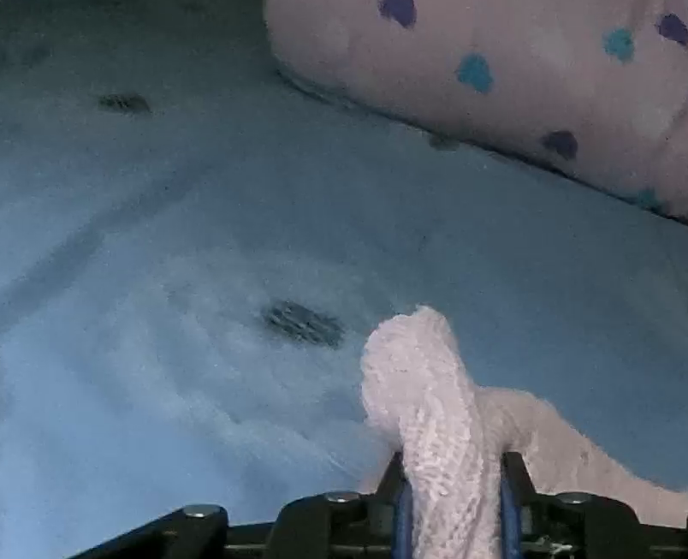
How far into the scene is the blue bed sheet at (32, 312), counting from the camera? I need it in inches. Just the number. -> 12.0
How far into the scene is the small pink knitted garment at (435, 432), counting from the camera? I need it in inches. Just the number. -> 5.4
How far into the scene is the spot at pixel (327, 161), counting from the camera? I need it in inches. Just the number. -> 22.8
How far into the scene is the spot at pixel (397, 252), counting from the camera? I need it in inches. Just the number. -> 17.8
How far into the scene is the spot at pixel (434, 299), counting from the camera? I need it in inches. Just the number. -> 15.9
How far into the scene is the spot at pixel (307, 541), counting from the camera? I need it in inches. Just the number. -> 3.6
